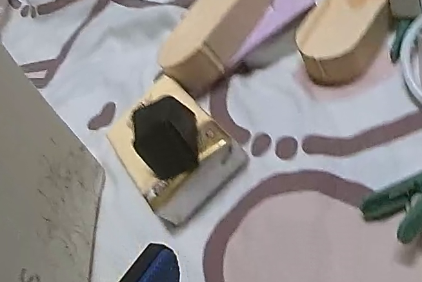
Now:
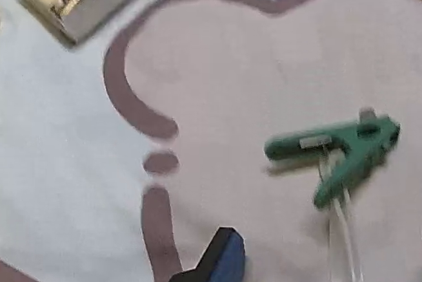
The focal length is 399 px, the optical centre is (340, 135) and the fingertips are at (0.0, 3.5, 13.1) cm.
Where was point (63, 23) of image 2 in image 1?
[159, 210]
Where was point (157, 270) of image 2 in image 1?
out of view
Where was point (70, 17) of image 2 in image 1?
[165, 205]
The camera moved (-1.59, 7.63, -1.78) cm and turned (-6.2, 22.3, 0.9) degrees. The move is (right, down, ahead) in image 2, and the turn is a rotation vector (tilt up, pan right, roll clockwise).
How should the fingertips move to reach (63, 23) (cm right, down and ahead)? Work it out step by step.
In image 1: (159, 210)
Lens distortion: too large to triangulate
Depth by eye ≈ 15.0 cm
Right of the camera ≈ -13.2 cm
Down from the camera ≈ -5.3 cm
From the fingertips = (right, down, depth) − fingertips = (-13.2, -5.3, 15.0) − (0.0, 3.5, 13.1) = (-13.2, -8.8, 1.9) cm
Is that point where the fingertips would close? no
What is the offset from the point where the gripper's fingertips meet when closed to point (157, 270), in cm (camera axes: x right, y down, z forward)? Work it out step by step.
In image 1: out of view, so can't triangulate
Depth by eye ≈ 12.5 cm
Right of the camera ≈ -6.5 cm
Down from the camera ≈ 4.8 cm
From the fingertips = (right, down, depth) − fingertips = (-6.5, 4.8, 12.5) − (0.0, 3.5, 13.1) = (-6.5, 1.3, -0.6) cm
Is that point where the fingertips would close? no
